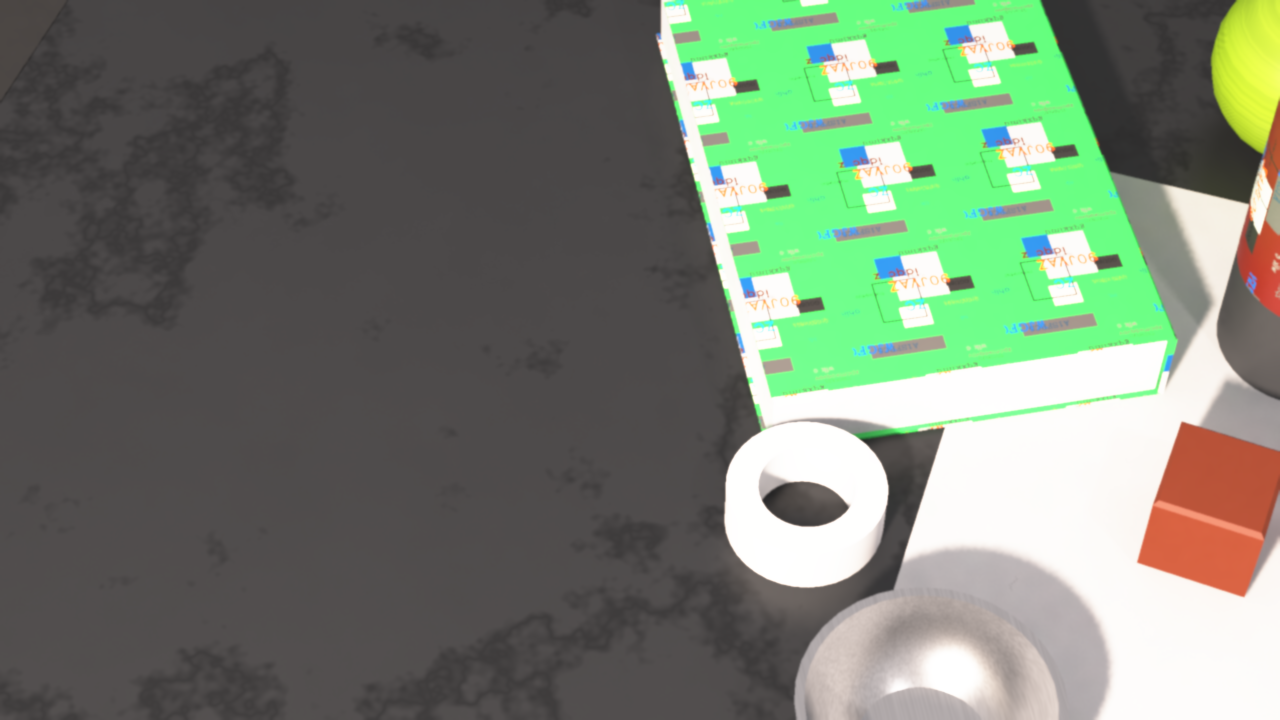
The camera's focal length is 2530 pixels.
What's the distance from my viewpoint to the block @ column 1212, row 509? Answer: 31.3 inches
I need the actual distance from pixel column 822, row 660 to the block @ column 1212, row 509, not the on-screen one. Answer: 5.2 inches
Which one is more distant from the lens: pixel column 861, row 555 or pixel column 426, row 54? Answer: pixel column 426, row 54
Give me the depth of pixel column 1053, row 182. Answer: 34.9 inches
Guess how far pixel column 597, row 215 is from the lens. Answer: 36.2 inches
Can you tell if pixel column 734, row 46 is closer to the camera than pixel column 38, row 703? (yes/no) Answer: no
